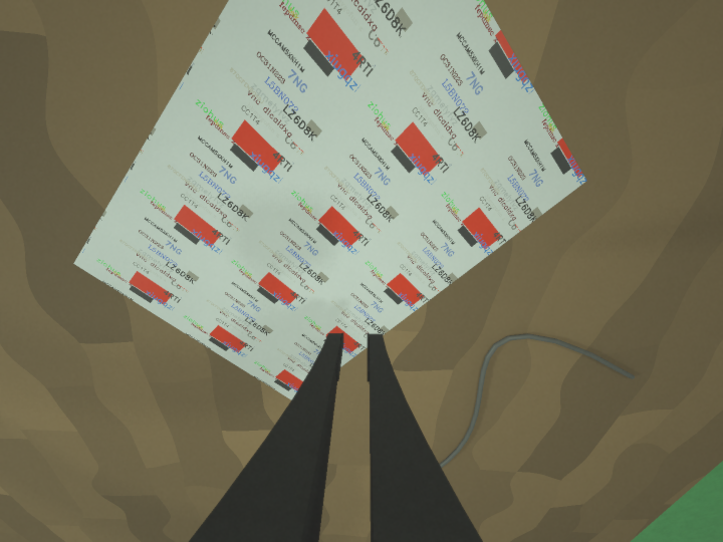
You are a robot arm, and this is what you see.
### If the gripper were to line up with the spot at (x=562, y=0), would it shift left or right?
right

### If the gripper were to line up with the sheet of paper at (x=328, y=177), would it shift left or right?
left

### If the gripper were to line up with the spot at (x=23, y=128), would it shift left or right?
left

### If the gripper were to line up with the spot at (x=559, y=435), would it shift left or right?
right

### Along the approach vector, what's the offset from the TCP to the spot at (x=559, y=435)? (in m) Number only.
0.088

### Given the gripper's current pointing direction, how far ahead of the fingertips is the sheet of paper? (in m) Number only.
0.069

